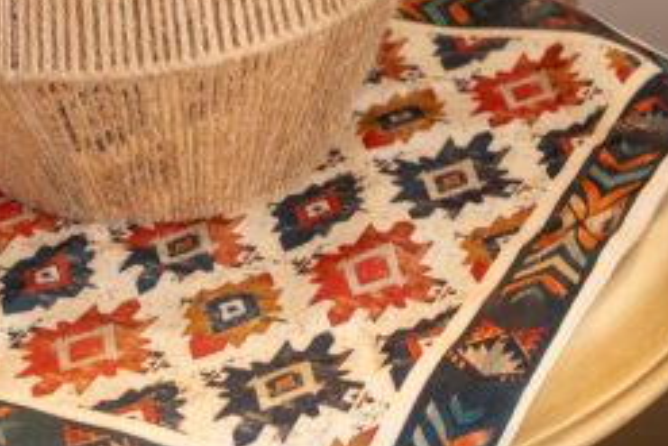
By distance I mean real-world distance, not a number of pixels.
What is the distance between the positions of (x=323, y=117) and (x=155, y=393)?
0.19 metres

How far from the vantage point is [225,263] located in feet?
3.30

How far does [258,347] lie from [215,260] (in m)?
0.09

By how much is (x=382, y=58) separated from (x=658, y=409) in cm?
52

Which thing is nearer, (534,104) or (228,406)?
(228,406)

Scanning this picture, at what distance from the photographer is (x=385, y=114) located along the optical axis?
111 cm

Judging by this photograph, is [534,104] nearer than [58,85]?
No

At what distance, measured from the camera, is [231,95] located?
96 centimetres

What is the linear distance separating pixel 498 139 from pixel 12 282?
268mm

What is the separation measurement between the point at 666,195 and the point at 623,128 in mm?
49

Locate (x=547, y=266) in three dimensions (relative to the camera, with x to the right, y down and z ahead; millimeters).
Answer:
(101, 21, 967)

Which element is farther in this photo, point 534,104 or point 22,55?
point 534,104

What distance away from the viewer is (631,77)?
110 cm

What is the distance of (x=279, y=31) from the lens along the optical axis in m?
0.93

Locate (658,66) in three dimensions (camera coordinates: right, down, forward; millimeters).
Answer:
(175, -85, 1107)

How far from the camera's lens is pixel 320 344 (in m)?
0.93

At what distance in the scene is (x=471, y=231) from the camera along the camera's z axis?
3.28 ft

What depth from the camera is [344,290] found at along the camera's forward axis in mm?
970

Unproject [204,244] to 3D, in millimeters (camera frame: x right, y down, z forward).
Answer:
(-66, 11, 1021)

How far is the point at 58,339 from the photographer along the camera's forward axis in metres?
0.95

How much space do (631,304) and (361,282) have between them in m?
0.13
